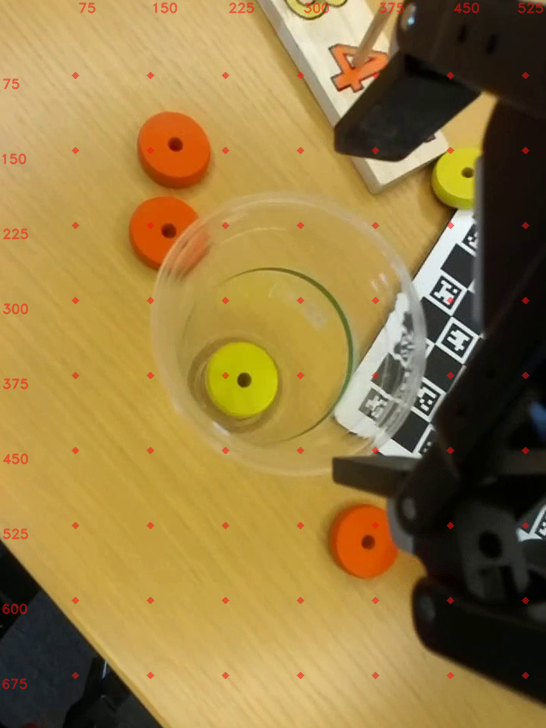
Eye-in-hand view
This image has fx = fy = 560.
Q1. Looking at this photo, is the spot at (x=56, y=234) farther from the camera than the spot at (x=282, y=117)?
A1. Nope

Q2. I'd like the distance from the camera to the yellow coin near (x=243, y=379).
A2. 11.0 inches

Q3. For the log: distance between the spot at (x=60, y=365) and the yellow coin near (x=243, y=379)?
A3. 3.5 inches

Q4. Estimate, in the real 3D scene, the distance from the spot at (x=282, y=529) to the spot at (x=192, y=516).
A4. 1.9 inches

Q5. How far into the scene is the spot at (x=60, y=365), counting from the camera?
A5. 10.6 inches

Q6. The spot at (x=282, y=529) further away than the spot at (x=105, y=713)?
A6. Nope

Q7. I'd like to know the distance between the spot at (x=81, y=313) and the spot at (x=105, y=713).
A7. 10.9 inches

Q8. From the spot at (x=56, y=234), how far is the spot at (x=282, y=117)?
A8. 5.5 inches

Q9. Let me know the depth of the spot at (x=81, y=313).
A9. 10.8 inches

